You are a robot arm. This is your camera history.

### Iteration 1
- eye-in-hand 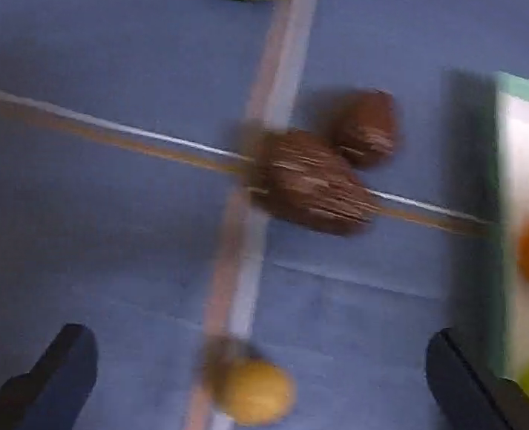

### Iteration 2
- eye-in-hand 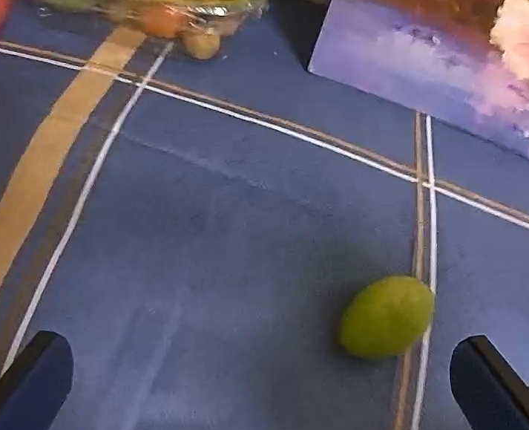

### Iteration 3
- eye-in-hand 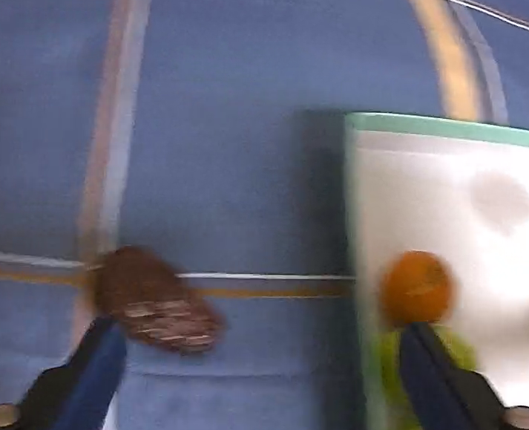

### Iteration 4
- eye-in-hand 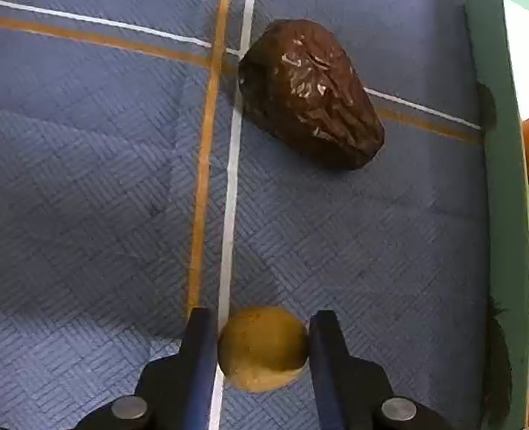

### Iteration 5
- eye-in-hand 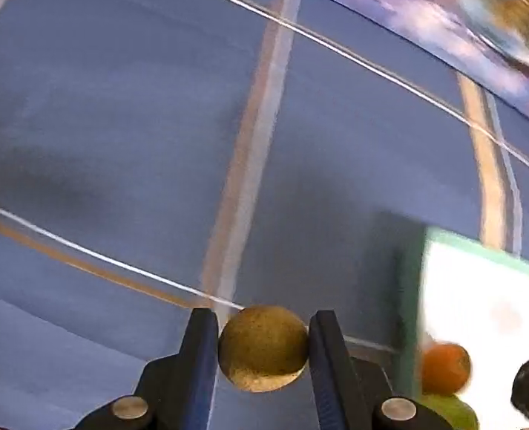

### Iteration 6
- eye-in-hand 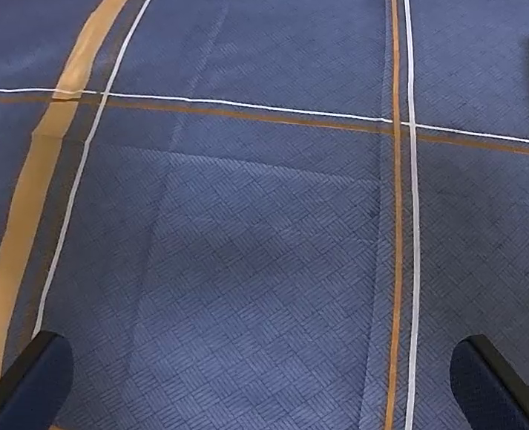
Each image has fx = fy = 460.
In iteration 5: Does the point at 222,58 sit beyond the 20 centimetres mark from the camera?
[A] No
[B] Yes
B
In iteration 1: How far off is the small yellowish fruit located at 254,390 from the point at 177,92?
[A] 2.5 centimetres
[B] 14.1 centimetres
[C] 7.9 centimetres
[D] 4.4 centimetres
B
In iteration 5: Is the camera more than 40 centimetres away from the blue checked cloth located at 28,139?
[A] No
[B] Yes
A
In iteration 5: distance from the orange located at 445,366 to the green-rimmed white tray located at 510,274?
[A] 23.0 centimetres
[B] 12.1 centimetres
B
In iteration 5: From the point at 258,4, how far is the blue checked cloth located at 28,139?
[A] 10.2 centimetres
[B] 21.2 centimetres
B
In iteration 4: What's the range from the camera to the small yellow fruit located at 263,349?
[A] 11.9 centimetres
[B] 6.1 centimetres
A
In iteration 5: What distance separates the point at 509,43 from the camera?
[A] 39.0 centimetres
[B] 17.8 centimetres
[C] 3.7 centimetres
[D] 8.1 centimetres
A
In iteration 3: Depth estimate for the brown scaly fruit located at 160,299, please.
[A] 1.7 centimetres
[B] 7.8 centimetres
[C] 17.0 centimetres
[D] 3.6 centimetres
C
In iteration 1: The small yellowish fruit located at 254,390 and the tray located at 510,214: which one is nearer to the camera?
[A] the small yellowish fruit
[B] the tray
A
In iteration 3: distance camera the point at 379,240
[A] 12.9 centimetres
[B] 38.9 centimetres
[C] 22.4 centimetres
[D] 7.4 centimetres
C
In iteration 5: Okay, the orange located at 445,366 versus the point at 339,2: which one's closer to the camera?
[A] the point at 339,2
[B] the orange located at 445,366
B
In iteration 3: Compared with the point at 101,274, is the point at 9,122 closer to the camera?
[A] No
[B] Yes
A
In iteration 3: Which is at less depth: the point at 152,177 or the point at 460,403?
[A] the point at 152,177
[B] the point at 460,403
B
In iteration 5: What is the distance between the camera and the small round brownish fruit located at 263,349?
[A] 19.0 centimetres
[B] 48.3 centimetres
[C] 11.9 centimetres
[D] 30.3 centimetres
C
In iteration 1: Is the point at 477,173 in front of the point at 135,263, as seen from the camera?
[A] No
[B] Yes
A
